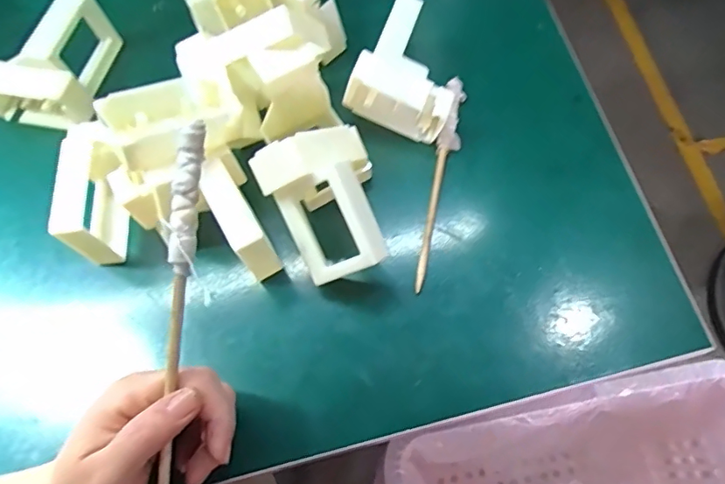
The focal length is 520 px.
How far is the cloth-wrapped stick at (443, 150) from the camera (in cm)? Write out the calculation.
Endpoints: (453, 77), (421, 291)
True size ≈ 16.9 cm
Apparent size = √((453 − 421)² + (291 − 77)²) = 216 px
Distance from the camera = focal length × true size / apparent size = 520 × 16.9 / 216 = 40.7 cm
